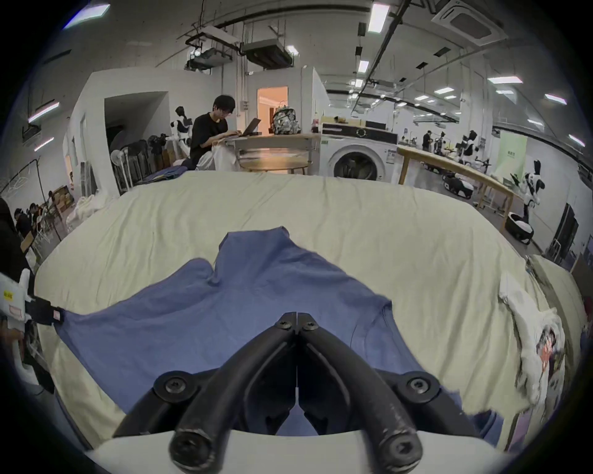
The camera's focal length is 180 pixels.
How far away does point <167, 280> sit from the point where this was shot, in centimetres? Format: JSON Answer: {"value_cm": 26.5}
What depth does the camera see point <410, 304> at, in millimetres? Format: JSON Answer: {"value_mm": 235}
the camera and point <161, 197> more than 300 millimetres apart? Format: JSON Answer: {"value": true}
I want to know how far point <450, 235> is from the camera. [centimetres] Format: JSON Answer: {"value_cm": 39.1}
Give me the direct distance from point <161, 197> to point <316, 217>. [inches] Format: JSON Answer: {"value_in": 25.4}
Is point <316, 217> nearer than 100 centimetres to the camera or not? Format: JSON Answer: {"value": true}
